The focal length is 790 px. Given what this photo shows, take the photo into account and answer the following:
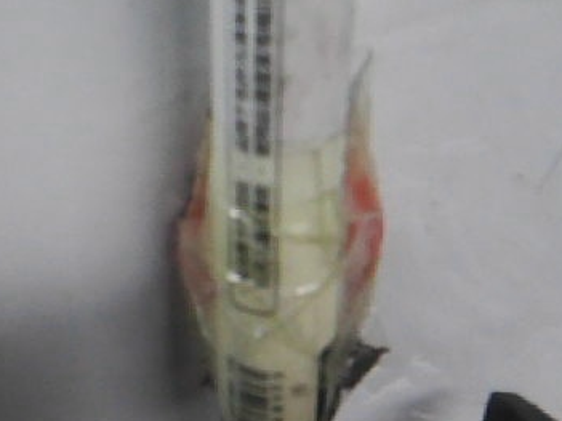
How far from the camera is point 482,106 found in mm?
117

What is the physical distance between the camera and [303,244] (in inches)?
3.59

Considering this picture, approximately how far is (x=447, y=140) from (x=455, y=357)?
0.132 feet

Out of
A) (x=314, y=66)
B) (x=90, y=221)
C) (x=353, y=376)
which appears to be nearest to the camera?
(x=314, y=66)

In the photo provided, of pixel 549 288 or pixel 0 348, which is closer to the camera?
pixel 0 348

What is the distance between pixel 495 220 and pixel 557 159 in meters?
0.013

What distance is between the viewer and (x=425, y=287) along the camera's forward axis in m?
0.128

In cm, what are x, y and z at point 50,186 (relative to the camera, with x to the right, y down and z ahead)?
(-3.1, -0.3, 10.4)

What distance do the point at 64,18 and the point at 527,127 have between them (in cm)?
6.8

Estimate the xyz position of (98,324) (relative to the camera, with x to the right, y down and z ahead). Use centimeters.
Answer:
(-2.7, 1.7, 11.6)

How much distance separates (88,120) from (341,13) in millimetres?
37

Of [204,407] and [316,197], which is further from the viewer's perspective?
[204,407]

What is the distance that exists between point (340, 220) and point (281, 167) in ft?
0.038

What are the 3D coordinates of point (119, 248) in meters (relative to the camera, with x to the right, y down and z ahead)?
(-0.023, 0.006, 0.111)

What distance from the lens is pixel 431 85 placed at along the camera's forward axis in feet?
0.371

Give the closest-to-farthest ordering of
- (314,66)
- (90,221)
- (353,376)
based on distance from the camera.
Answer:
1. (314,66)
2. (90,221)
3. (353,376)

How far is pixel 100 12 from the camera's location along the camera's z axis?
9.7cm

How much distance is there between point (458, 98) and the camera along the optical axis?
0.115 meters

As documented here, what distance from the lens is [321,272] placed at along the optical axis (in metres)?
0.094

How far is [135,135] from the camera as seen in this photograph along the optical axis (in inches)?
4.11

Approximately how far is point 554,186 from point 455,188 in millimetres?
16

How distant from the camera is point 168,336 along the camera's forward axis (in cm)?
12.0

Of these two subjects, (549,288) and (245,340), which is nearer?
(245,340)
